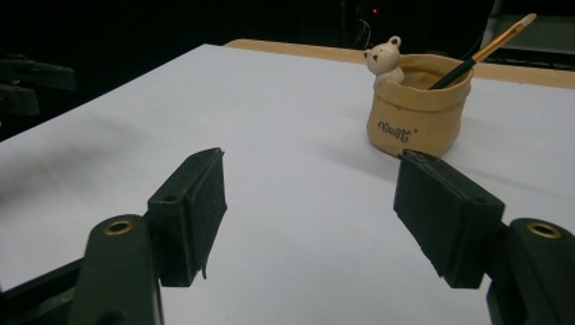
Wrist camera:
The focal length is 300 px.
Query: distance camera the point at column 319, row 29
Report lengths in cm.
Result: 152.6 cm
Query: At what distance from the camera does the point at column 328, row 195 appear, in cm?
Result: 26.5 cm
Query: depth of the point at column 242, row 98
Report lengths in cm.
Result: 44.3 cm
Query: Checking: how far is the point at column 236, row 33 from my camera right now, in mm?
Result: 1410 mm
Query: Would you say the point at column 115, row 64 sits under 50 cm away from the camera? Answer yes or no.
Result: No
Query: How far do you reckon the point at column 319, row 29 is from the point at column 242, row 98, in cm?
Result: 125.8 cm
